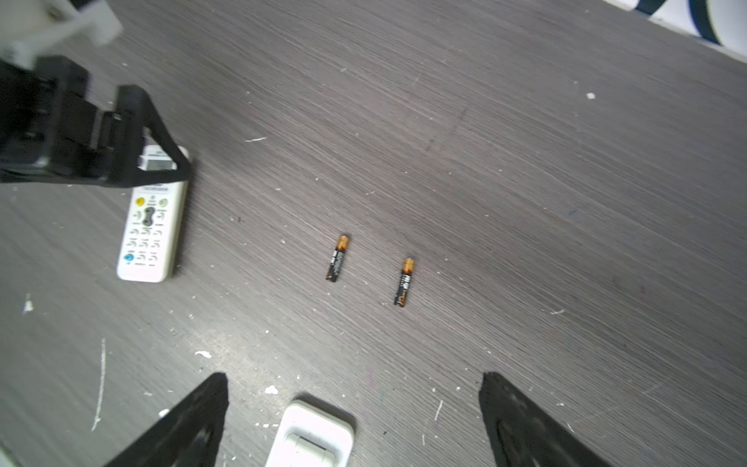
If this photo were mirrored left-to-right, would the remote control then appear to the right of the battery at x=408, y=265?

Yes

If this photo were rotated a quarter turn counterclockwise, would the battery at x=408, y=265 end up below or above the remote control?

Above

